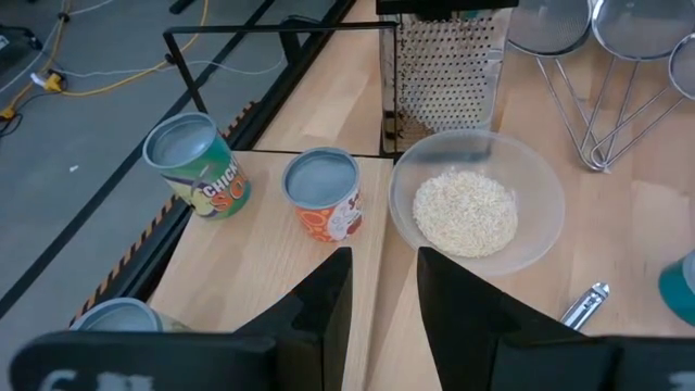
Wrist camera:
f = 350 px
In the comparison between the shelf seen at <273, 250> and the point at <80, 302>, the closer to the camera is the shelf seen at <273, 250>.
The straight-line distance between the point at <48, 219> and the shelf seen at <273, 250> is 1882 mm.
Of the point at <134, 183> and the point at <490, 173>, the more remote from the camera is the point at <134, 183>.
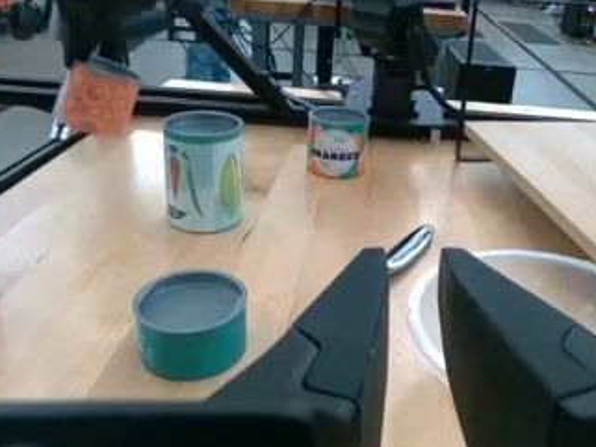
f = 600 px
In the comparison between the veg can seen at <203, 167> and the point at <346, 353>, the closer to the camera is the point at <346, 353>.
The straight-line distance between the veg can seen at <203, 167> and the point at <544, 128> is 387 mm.
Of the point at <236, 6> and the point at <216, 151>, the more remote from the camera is the point at <236, 6>.
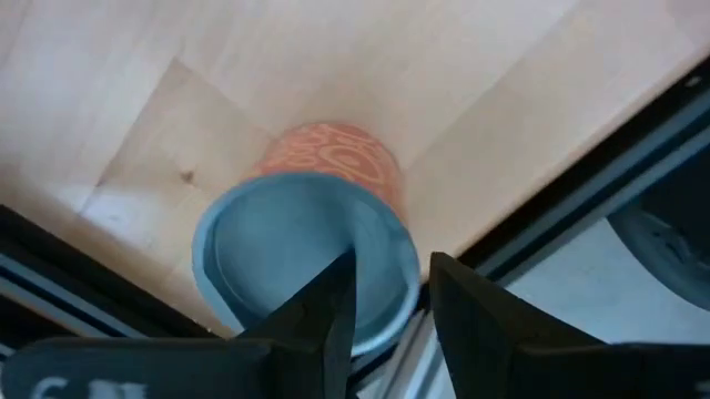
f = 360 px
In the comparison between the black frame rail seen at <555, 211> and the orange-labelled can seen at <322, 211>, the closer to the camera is the orange-labelled can.
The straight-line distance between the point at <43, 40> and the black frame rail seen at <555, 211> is 212 mm.
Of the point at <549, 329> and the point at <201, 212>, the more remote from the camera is the point at <201, 212>.
